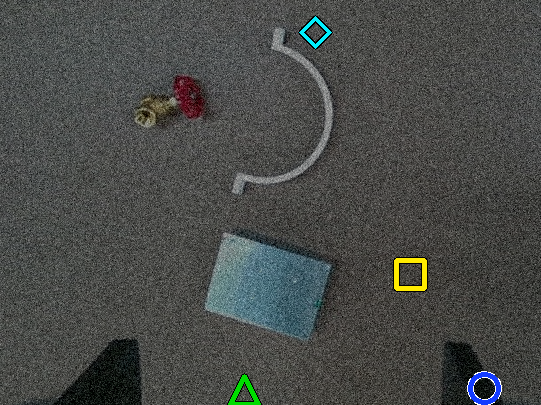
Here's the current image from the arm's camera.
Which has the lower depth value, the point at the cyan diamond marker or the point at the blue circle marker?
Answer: the point at the blue circle marker
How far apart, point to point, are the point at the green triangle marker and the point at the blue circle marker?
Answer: 59.3 centimeters
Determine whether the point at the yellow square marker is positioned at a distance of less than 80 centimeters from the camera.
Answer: yes
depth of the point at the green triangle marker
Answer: 67.4 centimeters
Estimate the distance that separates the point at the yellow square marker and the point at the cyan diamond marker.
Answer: 31.0 centimeters
